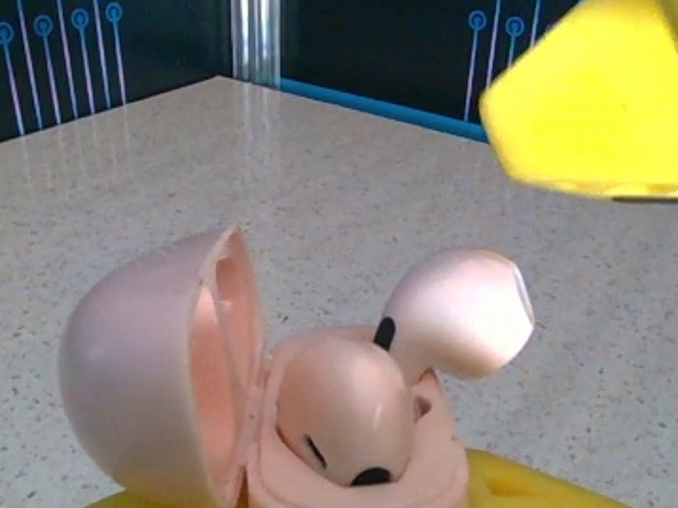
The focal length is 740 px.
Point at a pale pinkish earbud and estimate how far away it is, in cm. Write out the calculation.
Pixel: (343, 393)
Edge pixels: (345, 338), (345, 486)
Size in pixels = 486 - 338 = 148 px
True size: about 1.3 cm
Depth = focal length * true size / size in pixels = 740 * 1.3 / 148 = 6.5 cm
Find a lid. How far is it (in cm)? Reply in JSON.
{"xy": [163, 345], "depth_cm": 5.9}
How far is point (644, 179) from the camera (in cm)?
10.8
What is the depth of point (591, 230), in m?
0.499
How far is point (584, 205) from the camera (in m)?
0.532
